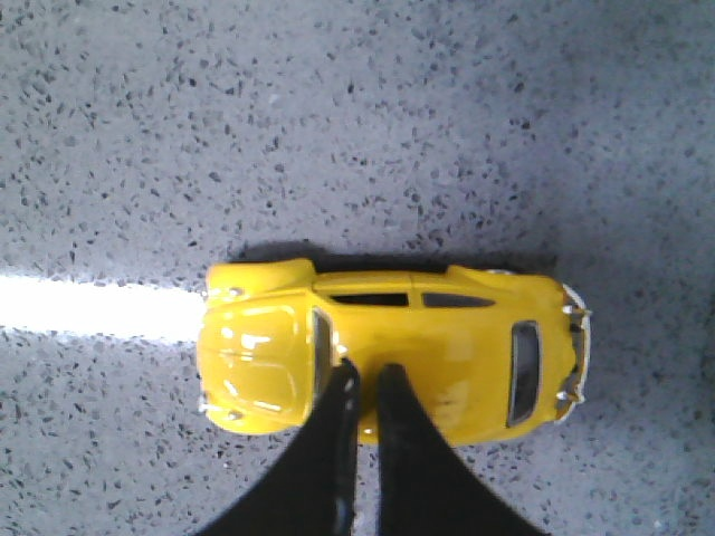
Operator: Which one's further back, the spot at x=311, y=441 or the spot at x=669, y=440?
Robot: the spot at x=669, y=440
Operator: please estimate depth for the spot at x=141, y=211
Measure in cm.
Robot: 16.3 cm
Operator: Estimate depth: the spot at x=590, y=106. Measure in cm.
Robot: 16.0 cm
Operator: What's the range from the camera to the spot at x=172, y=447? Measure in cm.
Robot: 17.1 cm
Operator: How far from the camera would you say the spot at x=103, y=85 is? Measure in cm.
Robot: 16.0 cm
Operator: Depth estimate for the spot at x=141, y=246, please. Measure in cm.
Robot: 16.4 cm
